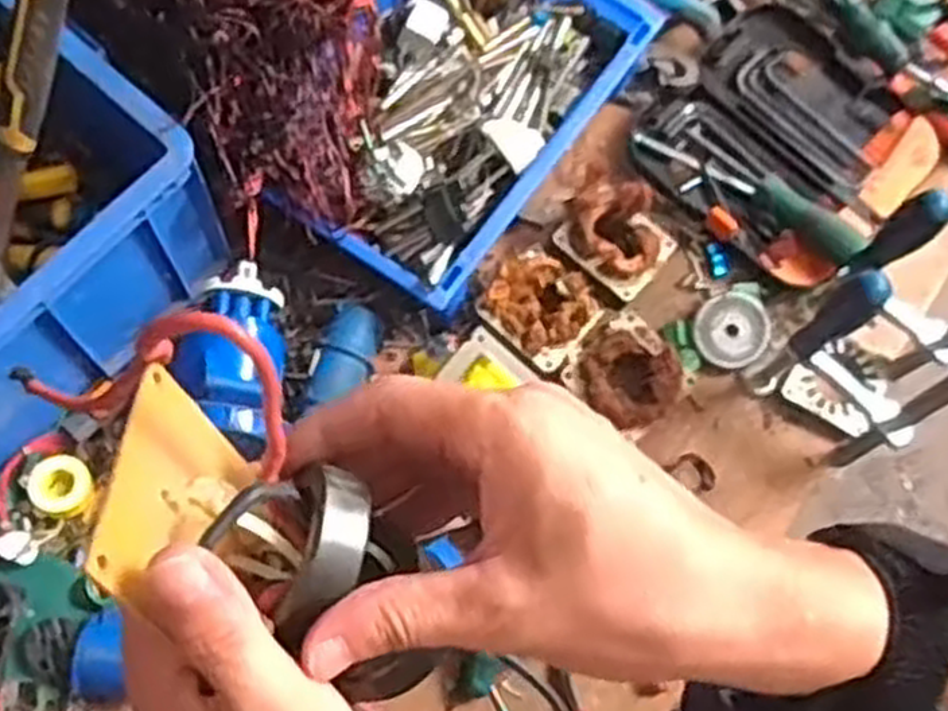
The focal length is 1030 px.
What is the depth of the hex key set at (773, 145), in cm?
88.7
